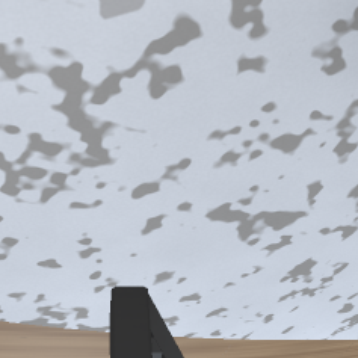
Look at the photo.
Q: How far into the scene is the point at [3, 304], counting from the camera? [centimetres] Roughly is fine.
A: ~17cm
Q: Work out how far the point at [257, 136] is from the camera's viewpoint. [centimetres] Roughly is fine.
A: ~14cm
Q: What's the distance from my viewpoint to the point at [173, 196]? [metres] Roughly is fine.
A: ~0.15m
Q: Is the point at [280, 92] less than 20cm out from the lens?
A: yes
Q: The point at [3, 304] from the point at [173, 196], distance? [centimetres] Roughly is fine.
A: ~7cm
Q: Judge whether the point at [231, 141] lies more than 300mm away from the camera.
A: no
